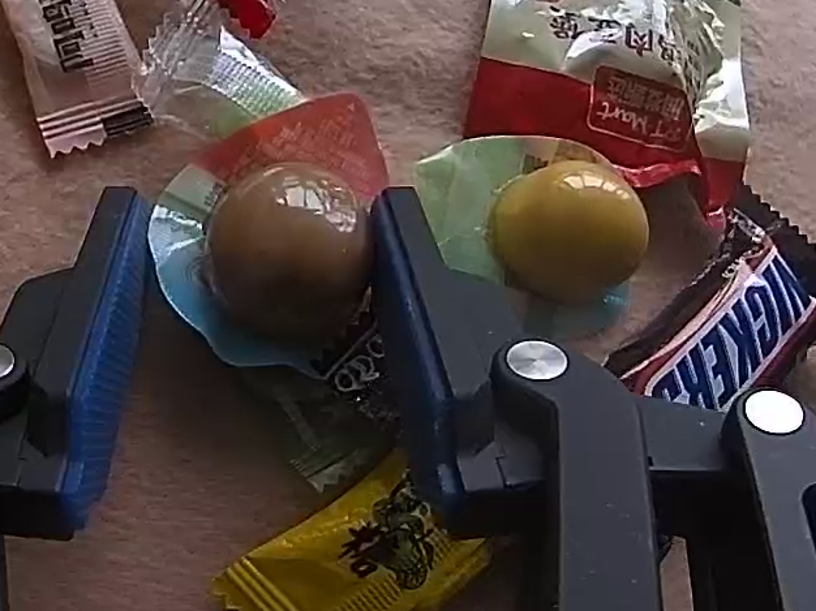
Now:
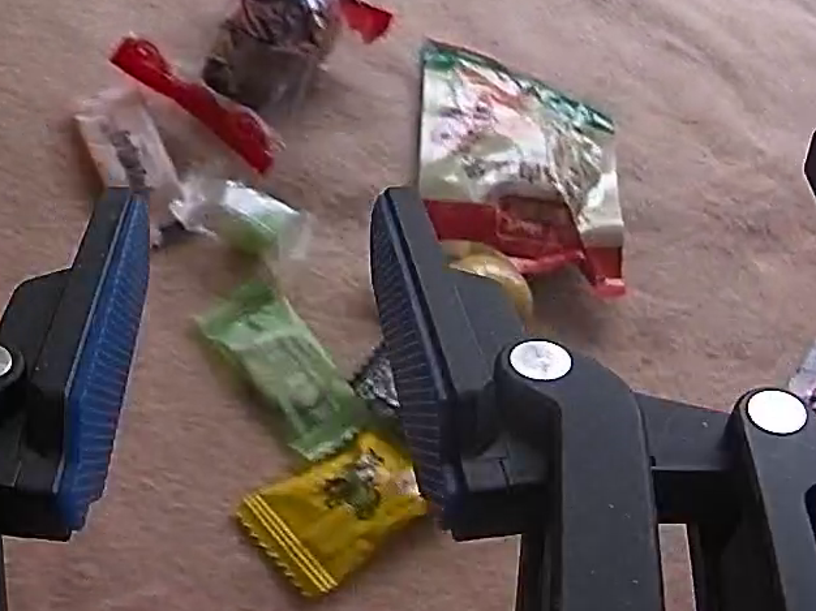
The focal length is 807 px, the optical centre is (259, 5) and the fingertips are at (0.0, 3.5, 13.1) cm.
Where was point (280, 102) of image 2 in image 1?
out of view
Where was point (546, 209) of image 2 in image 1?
[656, 95]
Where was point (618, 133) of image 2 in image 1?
out of view
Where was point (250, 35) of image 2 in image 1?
out of view
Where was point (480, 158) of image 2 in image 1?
[574, 11]
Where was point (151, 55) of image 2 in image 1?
out of view
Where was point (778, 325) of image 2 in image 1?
out of view
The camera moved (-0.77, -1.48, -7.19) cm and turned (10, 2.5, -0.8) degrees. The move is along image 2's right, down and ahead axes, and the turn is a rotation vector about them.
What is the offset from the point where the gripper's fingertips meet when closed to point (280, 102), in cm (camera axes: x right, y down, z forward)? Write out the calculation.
In image 1: out of view, so can't triangulate
Depth ~ 23.4 cm
Right of the camera = (x - centre x) * depth / focal length = (280 - 259) * 23.4 / 807 = 0.6 cm
Down from the camera = (y - centre y) * depth / focal length = (102 - 5) * 23.4 / 807 = 2.8 cm
Offset = (right, down, depth) - fingertips = (0.6, 2.8, 23.4) - (0.0, 3.5, 13.1) = (0.6, -0.7, 10.3) cm
Between the fingers? no
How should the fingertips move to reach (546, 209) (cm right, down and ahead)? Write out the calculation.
In image 1: (656, 95)
Lens distortion: too large to triangulate
Depth ~ 22.7 cm
Right of the camera ~ 8.7 cm
Down from the camera ~ 6.1 cm
Offset = (right, down, depth) - fingertips = (8.7, 6.1, 22.7) - (0.0, 3.5, 13.1) = (8.7, 2.6, 9.6) cm
Between the fingers? no
